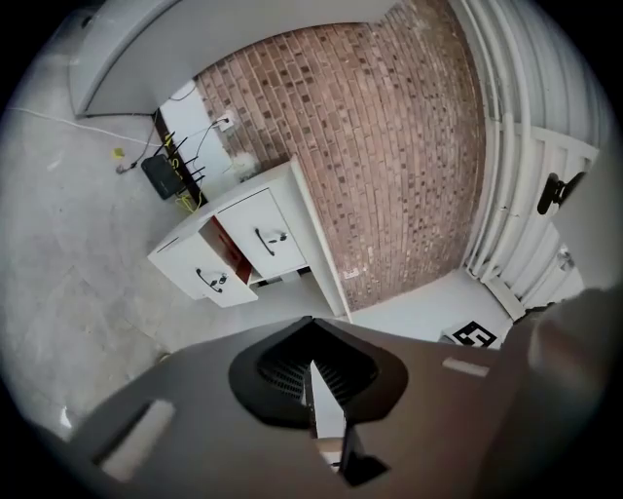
Depth to the spot at (263, 170), please.
Around 0.85 meters
How far does the open drawer at (202, 278) lie from the point of view of this shot?
Around 0.40 meters
Next: the spot at (419, 286) or the spot at (353, 263), which is closer to the camera?
The spot at (353, 263)
